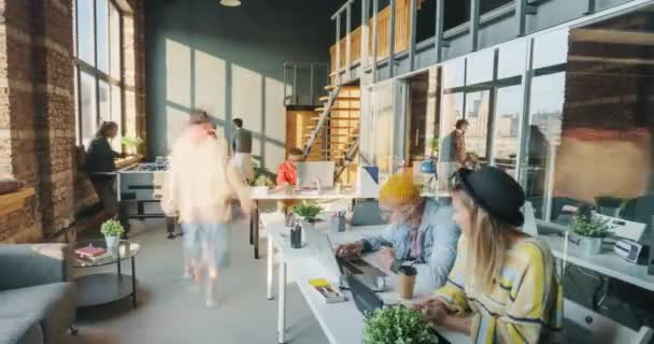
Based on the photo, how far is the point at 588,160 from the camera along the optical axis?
733 cm

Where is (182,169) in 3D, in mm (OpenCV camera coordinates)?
(-1259, -23, 3754)

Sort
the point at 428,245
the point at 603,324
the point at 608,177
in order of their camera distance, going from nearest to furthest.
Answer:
the point at 603,324 → the point at 428,245 → the point at 608,177

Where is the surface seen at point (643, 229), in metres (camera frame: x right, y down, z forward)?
(2.20, 0.40, 3.00)

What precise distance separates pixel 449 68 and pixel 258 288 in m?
4.65

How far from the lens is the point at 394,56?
656cm

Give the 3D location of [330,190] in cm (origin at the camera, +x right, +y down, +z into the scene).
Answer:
(5, 23, 525)

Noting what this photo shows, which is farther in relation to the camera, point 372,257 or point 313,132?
point 313,132

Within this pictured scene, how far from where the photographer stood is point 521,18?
3.73 meters

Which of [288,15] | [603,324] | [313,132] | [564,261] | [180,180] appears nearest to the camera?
[603,324]

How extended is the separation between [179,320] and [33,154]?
2.41 m

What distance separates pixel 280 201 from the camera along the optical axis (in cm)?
543

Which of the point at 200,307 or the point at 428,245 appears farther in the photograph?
the point at 200,307

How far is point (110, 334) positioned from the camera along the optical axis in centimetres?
317

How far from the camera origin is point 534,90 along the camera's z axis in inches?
167

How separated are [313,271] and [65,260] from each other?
6.11 feet

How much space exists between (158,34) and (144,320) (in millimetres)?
8383

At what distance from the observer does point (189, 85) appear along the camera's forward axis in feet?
34.1

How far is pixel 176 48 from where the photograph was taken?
10227 millimetres

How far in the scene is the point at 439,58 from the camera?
5051 mm

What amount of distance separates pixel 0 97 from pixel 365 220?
10.9 ft

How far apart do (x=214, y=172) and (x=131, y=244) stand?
3.50 ft

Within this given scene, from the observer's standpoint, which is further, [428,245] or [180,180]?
[180,180]
